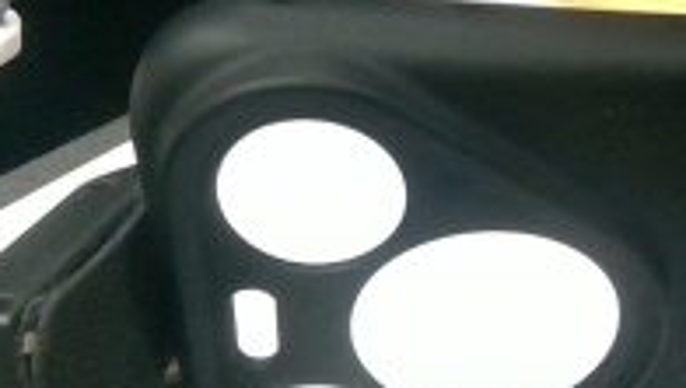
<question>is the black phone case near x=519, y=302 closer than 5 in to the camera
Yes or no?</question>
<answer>Yes.</answer>
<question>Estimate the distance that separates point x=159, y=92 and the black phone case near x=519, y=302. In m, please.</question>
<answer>0.041 m.</answer>
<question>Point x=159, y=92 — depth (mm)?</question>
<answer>72 mm.</answer>
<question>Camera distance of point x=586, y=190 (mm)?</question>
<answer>72 mm.</answer>
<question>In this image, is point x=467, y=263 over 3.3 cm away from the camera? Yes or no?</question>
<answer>Yes.</answer>
